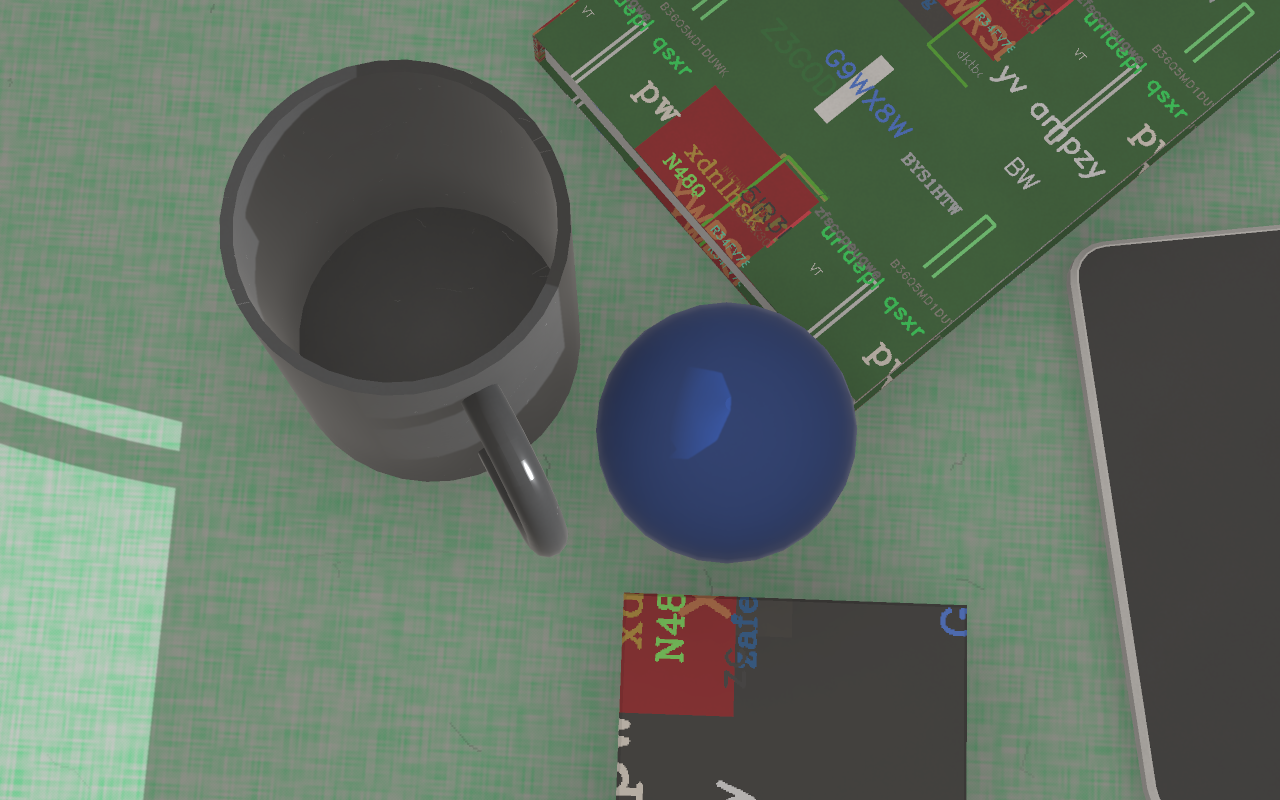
[request] Say the depth of the ball at (x=726, y=432). Roughly is fine.
[reply] From the viewpoint of this photo, the ball at (x=726, y=432) is 507 millimetres away.
[request] How far from the mug at (x=413, y=275) is the ball at (x=726, y=432)? Roughly is fine.
[reply] The distance separating the ball at (x=726, y=432) and the mug at (x=413, y=275) is roughly 118 millimetres.
[request] What distance is there between pixel (x=894, y=141) and pixel (x=872, y=719)? Roughly is fine.
[reply] The estimated distance from pixel (x=872, y=719) to pixel (x=894, y=141) is 157 millimetres.
[request] If I'm looking through this camera, how far away is the mug at (x=413, y=275)? Roughly is fine.
[reply] The distance from the camera to the mug at (x=413, y=275) is 579 millimetres.
[request] What distance is pixel (x=872, y=719) from the camera at? Roughly is fine.
[reply] The picture puts pixel (x=872, y=719) at a depth of 531 millimetres.
[request] I'd like the distance from the camera to pixel (x=220, y=617). Roughly is fine.
[reply] From the viewpoint of this photo, pixel (x=220, y=617) is 562 millimetres away.
